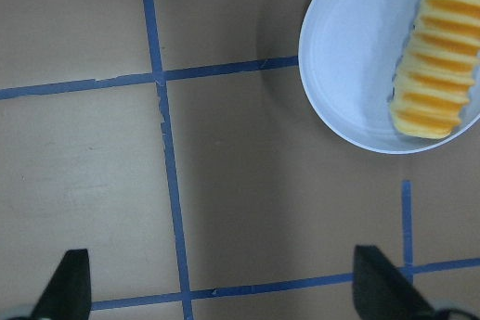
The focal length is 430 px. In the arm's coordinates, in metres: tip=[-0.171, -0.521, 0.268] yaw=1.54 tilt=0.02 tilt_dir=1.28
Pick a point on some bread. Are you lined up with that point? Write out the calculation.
Bread: at (434, 81)
Where the gripper would land: (194, 126)
Offset right in the picture ≈ 0.215 m
Offset up in the picture ≈ 0.043 m
Picture right, in the arm's axes = (cos(yaw), sin(yaw)) = (cos(1.54), sin(1.54)) = (0.031, 1.000)
Picture up, in the arm's axes = (-sin(yaw), cos(yaw)) = (-1.000, 0.031)
Move = offset right × picture right + offset up × picture up = 0.215 × (0.031, 1.000) + 0.043 × (-1.000, 0.031) = (-0.036, 0.216) m
Goal = tip + move = (-0.171, -0.521) + (-0.036, 0.216) = (-0.207, -0.305) m
Distance to move = √((-0.036)² + 0.216²) = 0.219 m
Lined up (within 0.02 m)? 0.219 ≥ 0.02, so no
